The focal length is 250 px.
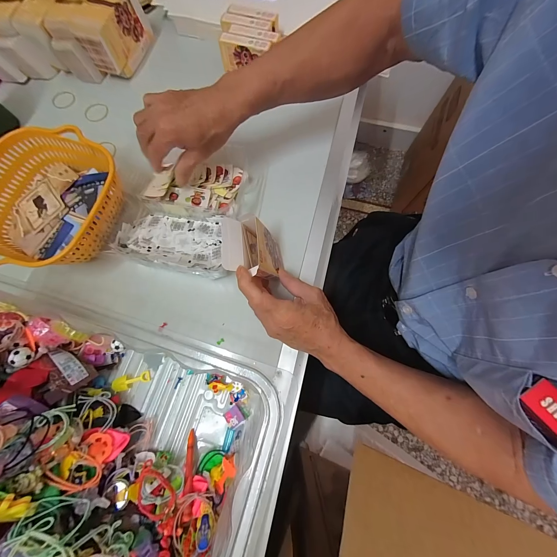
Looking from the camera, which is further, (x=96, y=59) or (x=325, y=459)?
(x=325, y=459)

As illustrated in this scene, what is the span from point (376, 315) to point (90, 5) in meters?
0.735

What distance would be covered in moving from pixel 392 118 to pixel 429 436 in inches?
53.01

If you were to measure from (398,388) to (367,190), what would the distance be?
1133mm

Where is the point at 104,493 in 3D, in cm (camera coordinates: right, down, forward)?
(-19.8, 24.5, 28.0)

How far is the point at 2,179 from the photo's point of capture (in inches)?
14.79

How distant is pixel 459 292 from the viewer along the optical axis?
0.254 metres

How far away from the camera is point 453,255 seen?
256 millimetres

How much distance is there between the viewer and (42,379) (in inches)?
11.66

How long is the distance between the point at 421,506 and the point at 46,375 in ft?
1.542

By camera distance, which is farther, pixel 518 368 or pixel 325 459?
pixel 325 459

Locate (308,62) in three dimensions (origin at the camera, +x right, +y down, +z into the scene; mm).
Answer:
(36, -259, 295)

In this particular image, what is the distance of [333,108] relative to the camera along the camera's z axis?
438 mm

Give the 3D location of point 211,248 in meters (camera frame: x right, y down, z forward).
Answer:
(-0.104, -0.047, 0.381)

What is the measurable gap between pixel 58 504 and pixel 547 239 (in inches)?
19.38

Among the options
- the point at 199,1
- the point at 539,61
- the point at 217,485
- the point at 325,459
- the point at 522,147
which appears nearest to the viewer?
the point at 539,61

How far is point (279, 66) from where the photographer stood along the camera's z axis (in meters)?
0.292

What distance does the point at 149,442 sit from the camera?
32.7cm

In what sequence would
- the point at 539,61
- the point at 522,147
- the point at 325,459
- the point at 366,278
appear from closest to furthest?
the point at 539,61 < the point at 522,147 < the point at 366,278 < the point at 325,459

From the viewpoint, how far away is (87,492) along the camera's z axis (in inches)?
10.60

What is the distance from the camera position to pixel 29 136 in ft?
1.215

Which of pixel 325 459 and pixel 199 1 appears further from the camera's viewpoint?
pixel 325 459

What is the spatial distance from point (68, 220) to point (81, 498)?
0.347 metres
